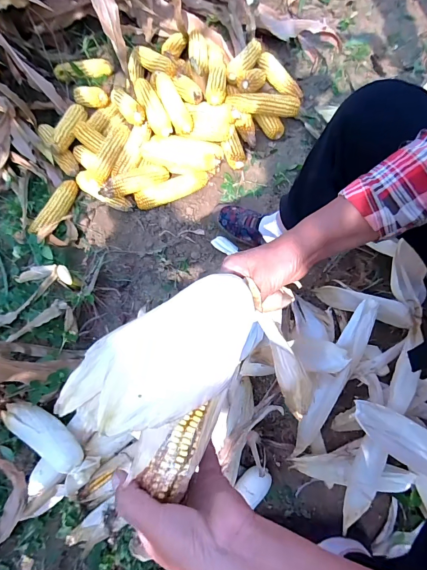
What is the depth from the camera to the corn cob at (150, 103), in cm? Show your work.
Opposite edges: (137, 78), (166, 136)
Actual size parallel to the image plane: about 17.7 cm
Size in pixels = sqrt((166 - 137)^2 + (136 - 78)^2) = 65 px
Focal length: about 340 px
Depth = focal length * actual size / size in pixels = 340 * 17.7 / 65 = 92.6 cm
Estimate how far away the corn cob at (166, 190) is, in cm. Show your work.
Opposite edges: (135, 205), (208, 176)
Actual size parallel to the image plane: about 20.8 cm
Size in pixels = sqrt((208 - 135)^2 + (205 - 176)^2) = 79 px
Depth = focal length * actual size / size in pixels = 340 * 20.8 / 79 = 89.5 cm
